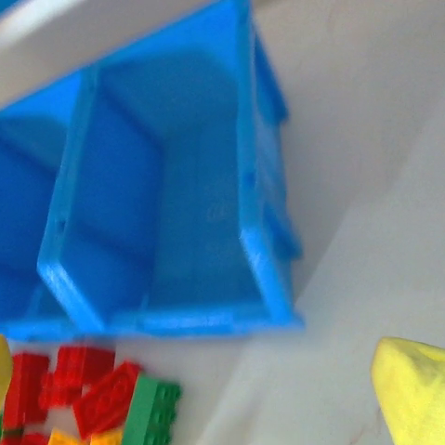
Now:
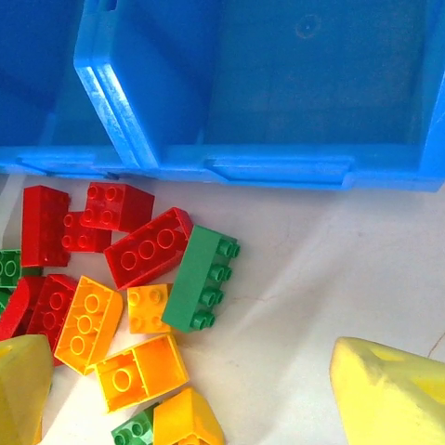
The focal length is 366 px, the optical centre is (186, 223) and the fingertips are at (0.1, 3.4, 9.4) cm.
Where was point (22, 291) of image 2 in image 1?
out of view
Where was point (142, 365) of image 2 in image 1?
out of view
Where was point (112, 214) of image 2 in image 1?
[75, 372]
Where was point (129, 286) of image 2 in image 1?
[92, 437]
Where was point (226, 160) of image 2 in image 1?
[151, 321]
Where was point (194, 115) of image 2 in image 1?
[137, 284]
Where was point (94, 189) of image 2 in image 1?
[62, 352]
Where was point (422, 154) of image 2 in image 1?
[268, 306]
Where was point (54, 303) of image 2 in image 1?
out of view
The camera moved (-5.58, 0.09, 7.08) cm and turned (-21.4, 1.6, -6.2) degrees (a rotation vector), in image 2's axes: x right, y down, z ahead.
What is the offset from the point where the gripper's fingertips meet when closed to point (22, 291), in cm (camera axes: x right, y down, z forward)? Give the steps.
Match in image 1: out of view, so can't triangulate
Depth by eye ≈ 27.9 cm
Right of the camera = (x − centre x) × depth ÷ focal length = (22 − 186) × 27.9 ÷ 366 = -12.5 cm
Down from the camera = (y − centre y) × depth ÷ focal length = (291 − 223) × 27.9 ÷ 366 = 5.2 cm
Offset = (right, down, depth) − fingertips = (-12.5, 5.2, 27.9) − (0.1, 3.4, 9.4) = (-12.6, 1.8, 18.5) cm
Between the fingers? no
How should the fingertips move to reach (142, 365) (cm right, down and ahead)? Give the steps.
Match in image 1: out of view, so can't triangulate
Depth by eye ≈ 21.6 cm
Right of the camera = (x − centre x) × depth ÷ focal length = (142 − 186) × 21.6 ÷ 366 = -2.6 cm
Down from the camera = (y − centre y) × depth ÷ focal length = (365 − 223) × 21.6 ÷ 366 = 8.4 cm
Offset = (right, down, depth) − fingertips = (-2.6, 8.4, 21.6) − (0.1, 3.4, 9.4) = (-2.7, 5.0, 12.2) cm
Between the fingers? no
